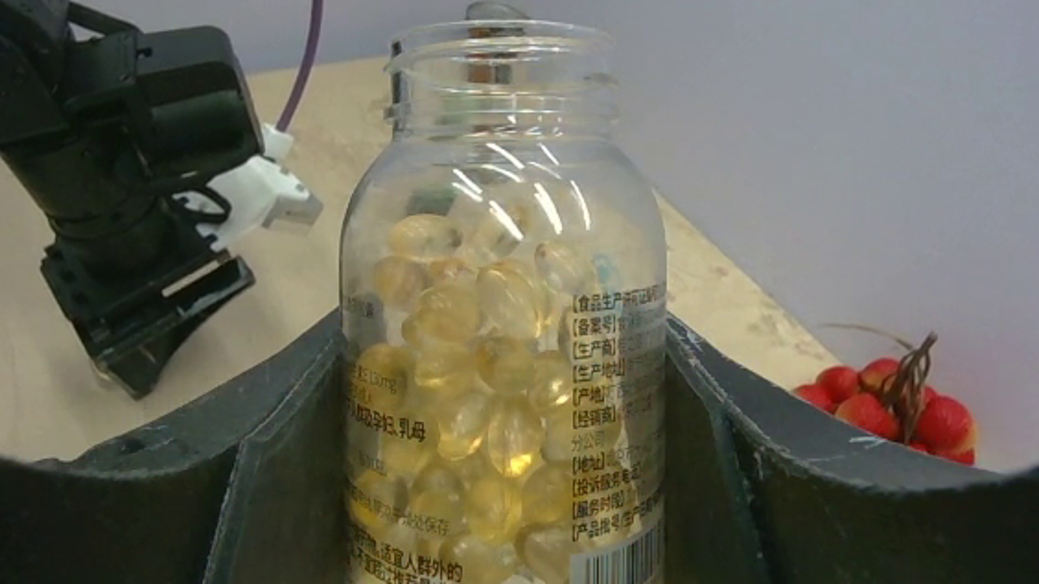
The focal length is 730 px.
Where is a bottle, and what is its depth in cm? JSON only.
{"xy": [503, 234], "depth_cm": 9.3}
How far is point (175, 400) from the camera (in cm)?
48.5
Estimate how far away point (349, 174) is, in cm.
70.2
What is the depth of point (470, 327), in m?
0.092
